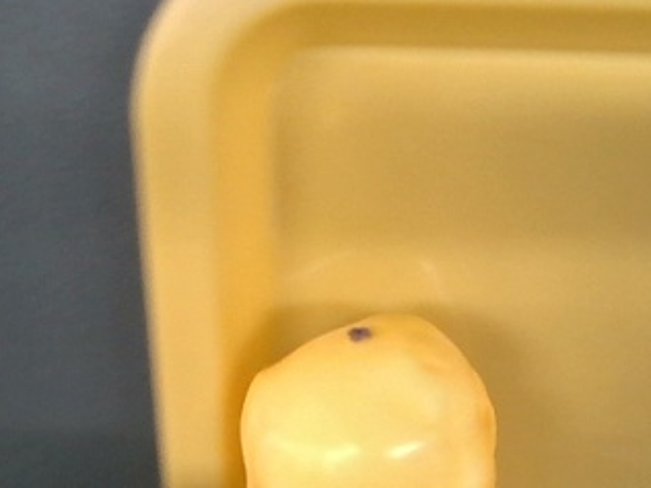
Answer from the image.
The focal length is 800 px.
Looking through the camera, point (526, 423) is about 19.5cm away.
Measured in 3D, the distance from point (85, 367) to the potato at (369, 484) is 9.0cm.
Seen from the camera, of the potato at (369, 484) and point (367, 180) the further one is point (367, 180).
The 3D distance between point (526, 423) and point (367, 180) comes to 7.3cm.
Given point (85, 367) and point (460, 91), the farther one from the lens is point (85, 367).
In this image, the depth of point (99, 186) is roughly 19.1cm.
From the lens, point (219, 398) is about 17.6cm away.
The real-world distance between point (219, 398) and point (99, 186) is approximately 5.7cm.
